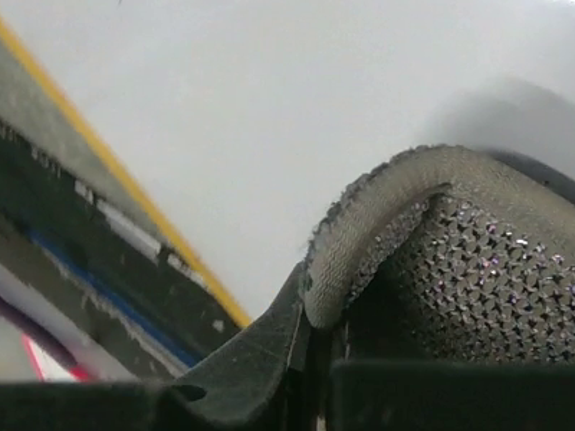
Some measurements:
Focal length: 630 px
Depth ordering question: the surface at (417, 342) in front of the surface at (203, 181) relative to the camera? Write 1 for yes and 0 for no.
1

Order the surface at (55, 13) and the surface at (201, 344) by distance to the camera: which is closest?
the surface at (55, 13)

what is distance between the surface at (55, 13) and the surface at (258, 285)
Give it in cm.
around 10.0 cm

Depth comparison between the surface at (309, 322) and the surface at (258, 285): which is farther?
the surface at (258, 285)

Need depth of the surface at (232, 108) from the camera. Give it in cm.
around 15.4 cm

